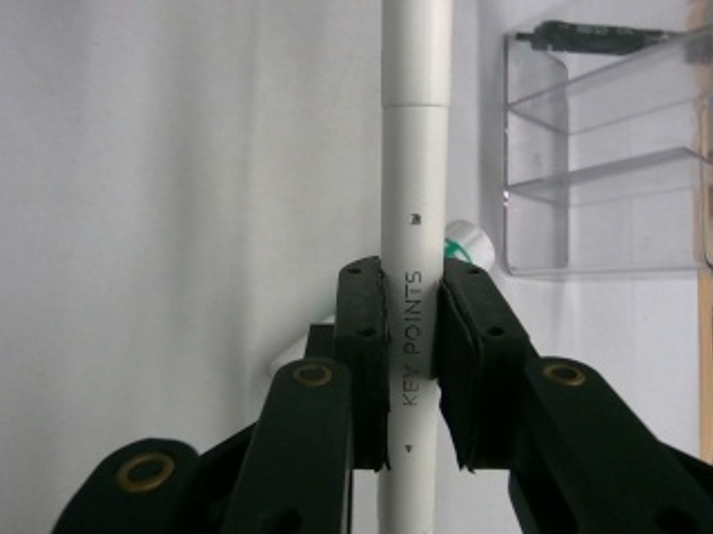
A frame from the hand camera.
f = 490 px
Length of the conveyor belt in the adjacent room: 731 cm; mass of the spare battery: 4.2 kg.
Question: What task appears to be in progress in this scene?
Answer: Picking up pens, perhaps to place in an organiser

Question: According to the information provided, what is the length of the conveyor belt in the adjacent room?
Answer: 731 cm

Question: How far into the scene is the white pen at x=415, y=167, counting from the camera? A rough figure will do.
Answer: 3 inches

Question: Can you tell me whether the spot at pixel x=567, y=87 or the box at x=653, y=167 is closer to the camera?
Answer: the box at x=653, y=167

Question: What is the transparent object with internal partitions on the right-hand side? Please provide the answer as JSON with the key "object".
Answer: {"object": "clear plastic divided organiser"}

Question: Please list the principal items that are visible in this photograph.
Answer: Pens, a clear divided organiser, a black gripper, a white cloth

